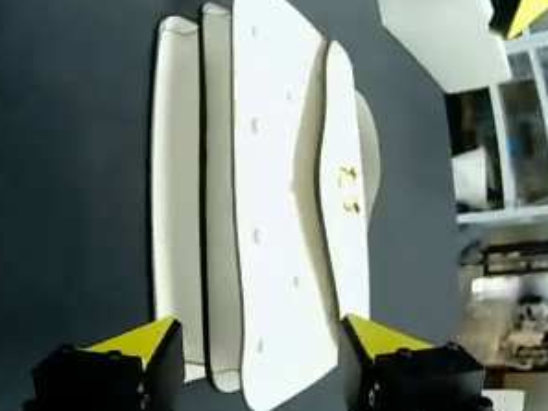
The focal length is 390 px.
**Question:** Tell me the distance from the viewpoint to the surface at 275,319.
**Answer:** 161 millimeters

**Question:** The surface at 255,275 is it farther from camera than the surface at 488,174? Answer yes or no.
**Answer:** no

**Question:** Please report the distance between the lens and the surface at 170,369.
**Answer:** 96 millimeters

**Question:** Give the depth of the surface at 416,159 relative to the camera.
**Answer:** 501 millimeters

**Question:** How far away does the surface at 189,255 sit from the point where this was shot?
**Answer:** 173 millimeters

